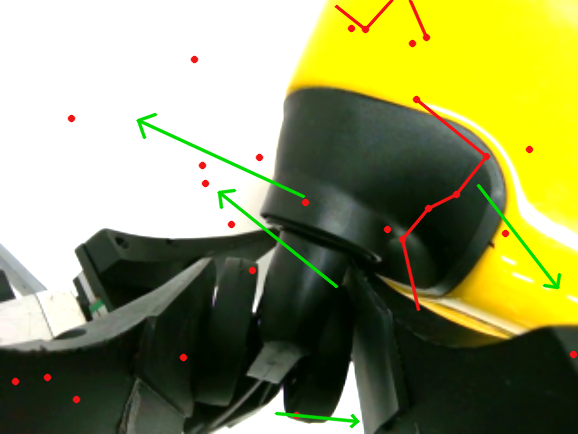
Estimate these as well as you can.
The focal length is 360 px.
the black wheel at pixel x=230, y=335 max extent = 5 cm.
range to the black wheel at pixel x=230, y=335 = 12 cm.
